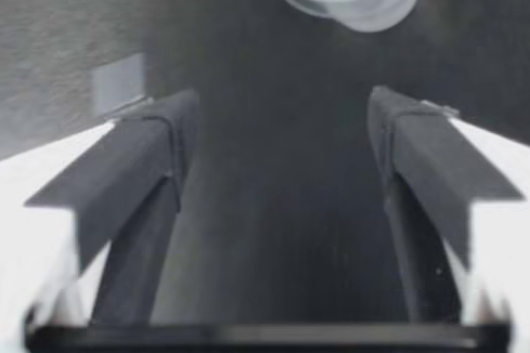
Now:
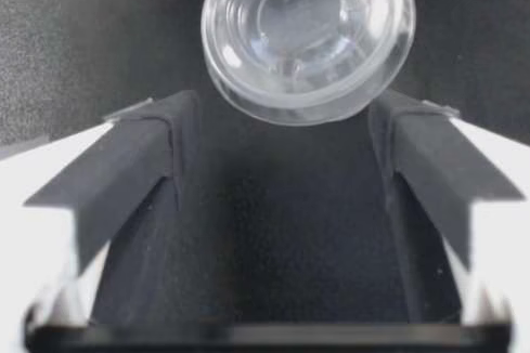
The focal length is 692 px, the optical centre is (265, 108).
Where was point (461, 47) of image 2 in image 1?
out of view
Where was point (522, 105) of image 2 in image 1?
out of view
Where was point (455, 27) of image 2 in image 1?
out of view
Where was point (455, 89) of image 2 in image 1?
out of view
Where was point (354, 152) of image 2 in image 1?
[394, 47]
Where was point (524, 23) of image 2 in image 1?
out of view
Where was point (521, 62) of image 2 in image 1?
out of view
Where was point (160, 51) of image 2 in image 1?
out of view
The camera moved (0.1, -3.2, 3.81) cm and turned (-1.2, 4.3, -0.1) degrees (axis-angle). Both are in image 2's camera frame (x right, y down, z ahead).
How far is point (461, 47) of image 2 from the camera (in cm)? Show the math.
Same point in image 1: out of view, so can't triangulate
Estimated depth ≈ 16.4 cm
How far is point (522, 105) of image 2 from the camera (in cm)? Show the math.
Same point in image 1: out of view, so can't triangulate
Estimated depth ≈ 15.5 cm
